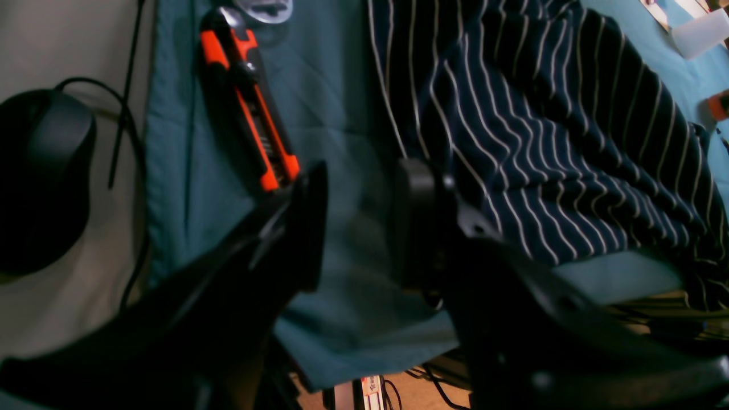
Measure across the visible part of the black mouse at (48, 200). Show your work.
Actual size ≈ 10.3 cm
Opposite edges: (48, 89), (48, 265)
Apparent size = 265 - 89 = 176 px
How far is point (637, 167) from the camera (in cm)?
39.8
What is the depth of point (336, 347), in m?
0.231
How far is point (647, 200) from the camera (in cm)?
39.5
